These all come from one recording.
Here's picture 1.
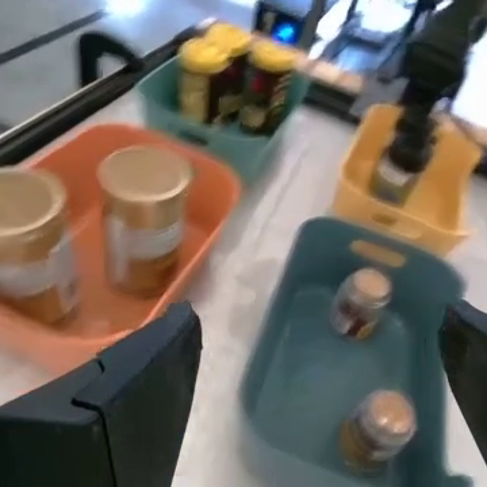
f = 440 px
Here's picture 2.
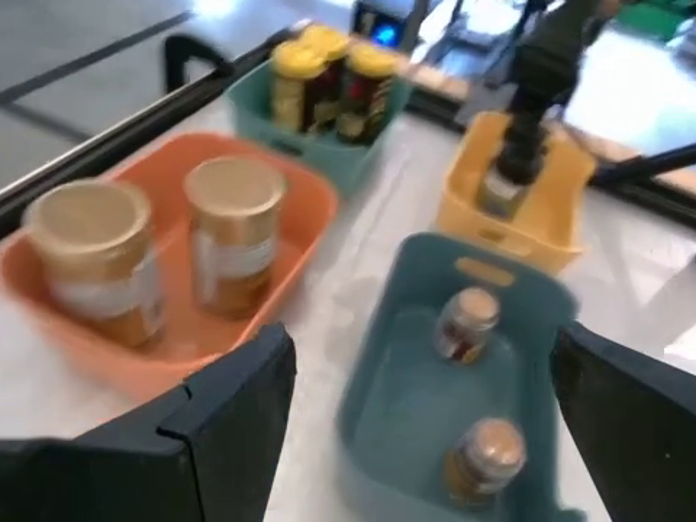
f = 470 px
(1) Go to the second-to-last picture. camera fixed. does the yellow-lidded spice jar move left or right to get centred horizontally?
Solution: Right.
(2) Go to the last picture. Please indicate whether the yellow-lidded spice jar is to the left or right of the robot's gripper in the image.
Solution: Left.
